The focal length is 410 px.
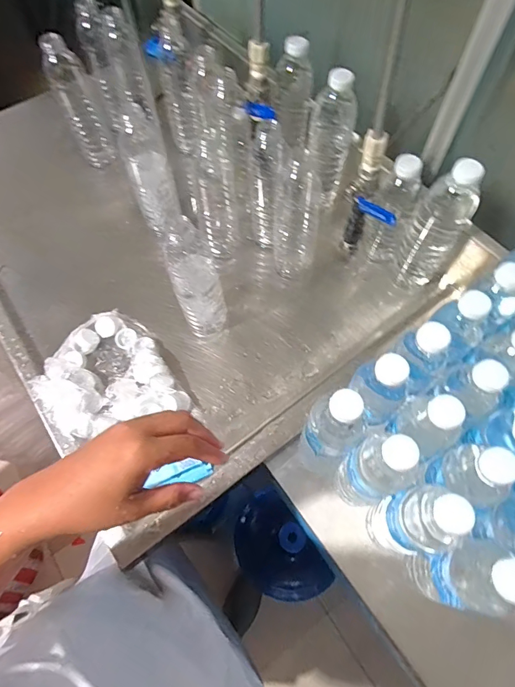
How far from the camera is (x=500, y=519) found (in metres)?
0.397

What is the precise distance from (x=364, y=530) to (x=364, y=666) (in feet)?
2.979

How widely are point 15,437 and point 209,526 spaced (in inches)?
21.98

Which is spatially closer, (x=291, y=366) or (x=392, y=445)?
(x=392, y=445)

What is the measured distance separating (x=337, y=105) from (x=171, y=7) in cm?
39.6

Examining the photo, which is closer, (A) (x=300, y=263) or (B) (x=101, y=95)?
(A) (x=300, y=263)

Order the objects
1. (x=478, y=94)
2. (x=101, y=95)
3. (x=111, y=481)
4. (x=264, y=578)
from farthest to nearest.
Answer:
(x=264, y=578)
(x=101, y=95)
(x=478, y=94)
(x=111, y=481)

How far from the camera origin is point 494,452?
36.5 cm

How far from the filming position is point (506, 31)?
43.5cm

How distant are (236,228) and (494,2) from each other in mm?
413

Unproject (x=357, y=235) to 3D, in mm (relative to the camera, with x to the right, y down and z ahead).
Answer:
(158, -171, 647)

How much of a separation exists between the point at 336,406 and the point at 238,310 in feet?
0.943

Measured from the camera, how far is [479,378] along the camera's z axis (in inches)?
15.79

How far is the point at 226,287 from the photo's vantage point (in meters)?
0.721

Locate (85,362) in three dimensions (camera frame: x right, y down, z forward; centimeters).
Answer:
(-25.1, 2.7, 59.3)

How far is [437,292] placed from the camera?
62.5 centimetres

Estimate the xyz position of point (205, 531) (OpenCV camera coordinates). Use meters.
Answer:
(-0.144, 0.519, 1.126)

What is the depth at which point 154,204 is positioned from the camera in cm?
65.0

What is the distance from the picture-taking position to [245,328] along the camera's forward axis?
61.4cm

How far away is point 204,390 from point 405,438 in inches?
11.24

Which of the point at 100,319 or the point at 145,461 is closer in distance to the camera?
the point at 145,461

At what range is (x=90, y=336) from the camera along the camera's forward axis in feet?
1.952

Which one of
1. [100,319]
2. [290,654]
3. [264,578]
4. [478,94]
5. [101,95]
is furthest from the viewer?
[290,654]
